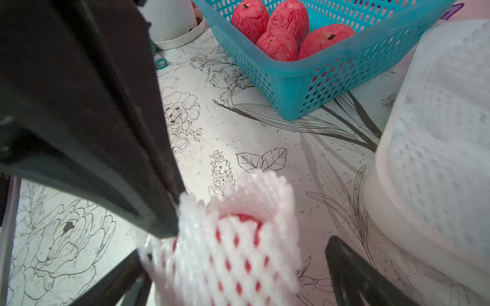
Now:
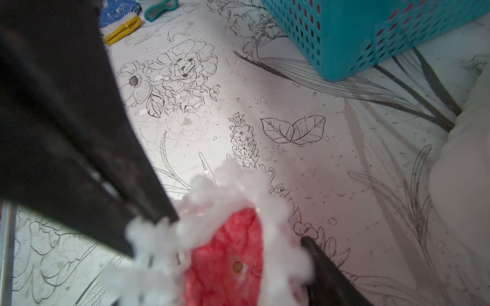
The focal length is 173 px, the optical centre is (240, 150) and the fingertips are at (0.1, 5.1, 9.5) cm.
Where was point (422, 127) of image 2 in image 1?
[358, 152]
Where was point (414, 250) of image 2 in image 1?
[358, 250]
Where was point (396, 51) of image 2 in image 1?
[335, 94]
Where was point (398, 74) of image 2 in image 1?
[338, 112]
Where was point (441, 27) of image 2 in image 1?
[366, 75]
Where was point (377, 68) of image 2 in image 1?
[323, 108]
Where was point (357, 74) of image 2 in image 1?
[308, 113]
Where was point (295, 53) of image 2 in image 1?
[261, 99]
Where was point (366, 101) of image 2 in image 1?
[316, 134]
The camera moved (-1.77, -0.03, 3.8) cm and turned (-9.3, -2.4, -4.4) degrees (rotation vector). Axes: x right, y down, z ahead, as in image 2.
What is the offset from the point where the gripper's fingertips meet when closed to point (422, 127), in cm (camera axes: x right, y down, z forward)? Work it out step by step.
Same point in image 1: (358, 152)
Lens distortion: small
Corrected for the turn = (358, 152) rotated by (9.3, 2.4, 4.4) degrees = (370, 133)
Parallax in x = 370 − 422 = -52 px
Pixels from centre = 370 − 240 = 130 px
Depth = (focal length × move right − pixels from centre × move ahead) ÷ parallax = (173 × (-1.77) − 130 × 3.8) ÷ (-52) = (-306.21 − 494) ÷ (-52) = -800.21 ÷ (-52) = 15.4 cm
Right of the camera ≈ 16.3 cm
Down from the camera ≈ -1.9 cm
Offset = (right, down, depth) − fingertips = (16.3, -1.9, 15.4) − (0.1, 5.1, 9.5) = (16.2, -7.0, 5.9) cm
Would closing now pinch that exact spot? no
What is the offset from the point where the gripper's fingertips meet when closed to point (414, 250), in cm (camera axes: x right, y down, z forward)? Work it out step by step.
Same point in image 1: (358, 250)
Lens distortion: small
Corrected for the turn = (358, 250) rotated by (9.3, 2.4, 4.4) degrees = (352, 226)
Parallax in x = 352 − 414 = -62 px
Pixels from centre = 352 − 240 = 112 px
Depth = (focal length × move right − pixels from centre × move ahead) ÷ parallax = (173 × (-1.77) − 112 × 3.8) ÷ (-62) = (-306.21 − 425.6) ÷ (-62) = -731.81 ÷ (-62) = 11.8 cm
Right of the camera ≈ 11.9 cm
Down from the camera ≈ 6.4 cm
Offset = (right, down, depth) − fingertips = (11.9, 6.4, 11.8) − (0.1, 5.1, 9.5) = (11.8, 1.3, 2.3) cm
Would closing now pinch that exact spot? no
